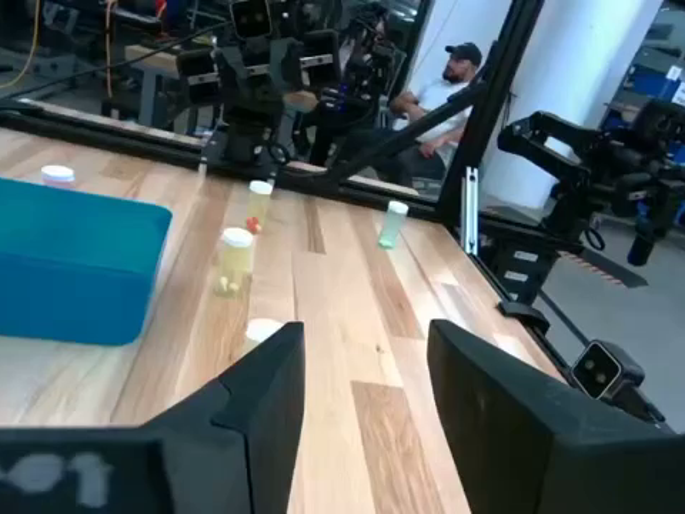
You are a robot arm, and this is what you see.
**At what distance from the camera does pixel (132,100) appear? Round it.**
268 centimeters

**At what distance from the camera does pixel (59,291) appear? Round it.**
30 centimeters

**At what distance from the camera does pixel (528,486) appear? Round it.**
6 centimeters

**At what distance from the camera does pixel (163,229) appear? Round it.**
40 centimeters

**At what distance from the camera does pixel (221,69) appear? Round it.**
54 centimeters

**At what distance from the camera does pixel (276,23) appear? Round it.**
55 centimeters

